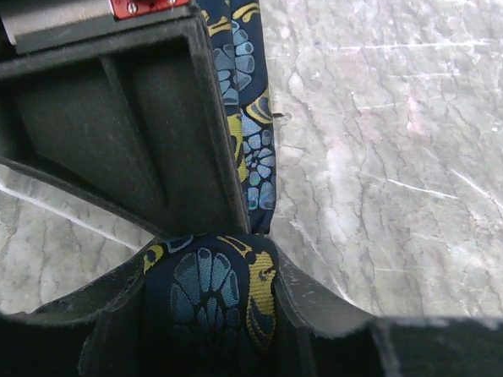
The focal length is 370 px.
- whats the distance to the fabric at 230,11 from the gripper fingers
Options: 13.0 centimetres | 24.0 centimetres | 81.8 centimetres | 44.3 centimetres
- 13.0 centimetres
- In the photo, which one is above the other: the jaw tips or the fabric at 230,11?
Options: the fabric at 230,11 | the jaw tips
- the fabric at 230,11
